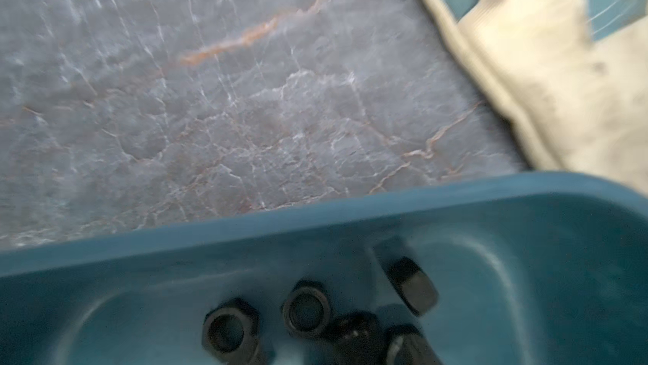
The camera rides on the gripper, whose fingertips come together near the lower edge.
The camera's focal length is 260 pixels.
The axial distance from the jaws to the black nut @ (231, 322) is 0.7 in.
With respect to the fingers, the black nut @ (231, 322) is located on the left.
